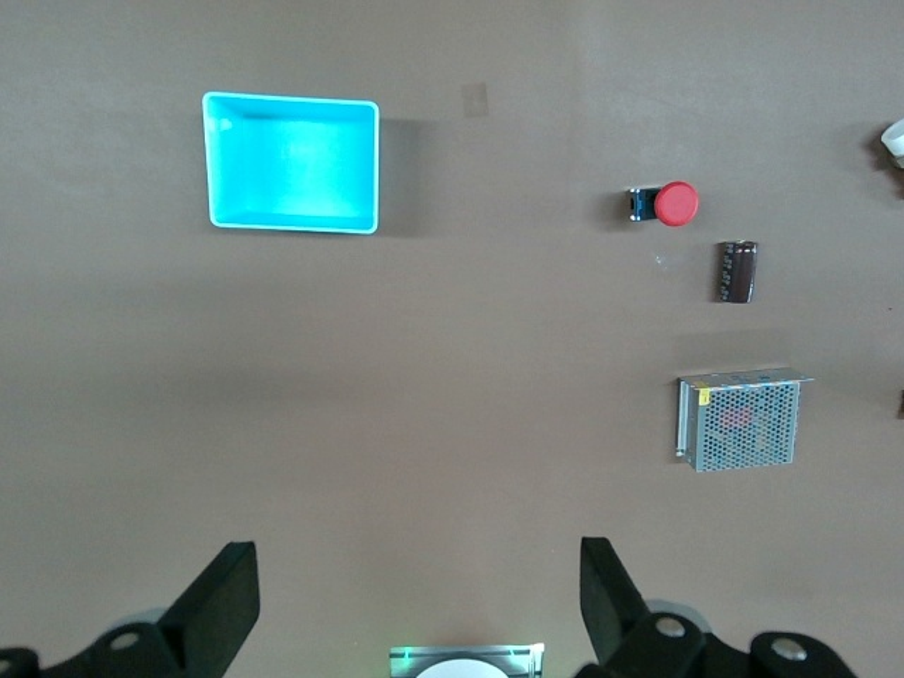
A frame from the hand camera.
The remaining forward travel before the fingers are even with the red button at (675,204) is thirty-three centimetres.
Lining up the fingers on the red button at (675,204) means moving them twenty centimetres right and sixteen centimetres up.
